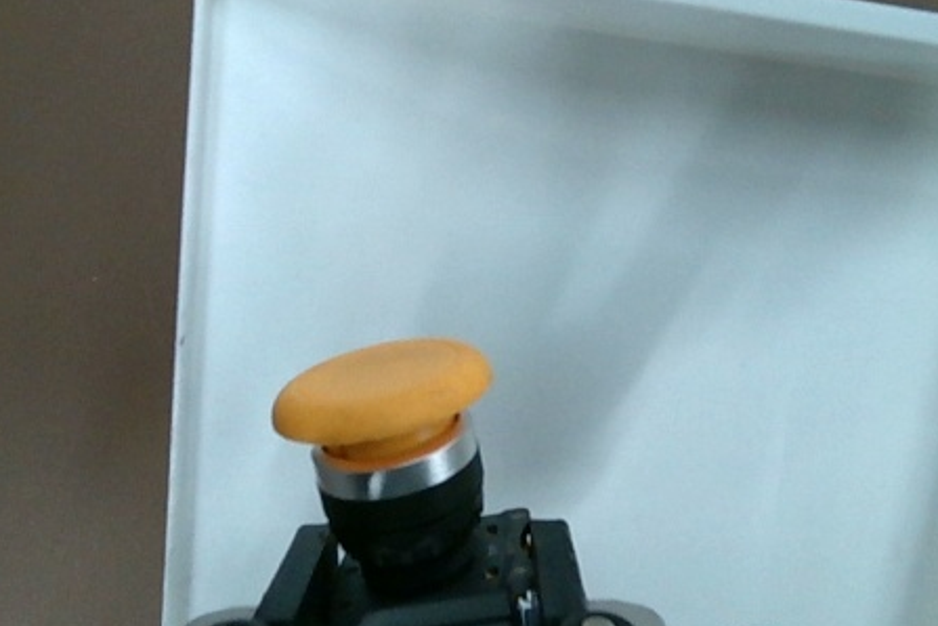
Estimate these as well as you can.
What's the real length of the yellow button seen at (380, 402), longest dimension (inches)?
It measures roughly 1.6 in.
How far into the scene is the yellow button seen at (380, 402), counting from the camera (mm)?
Its depth is about 147 mm.
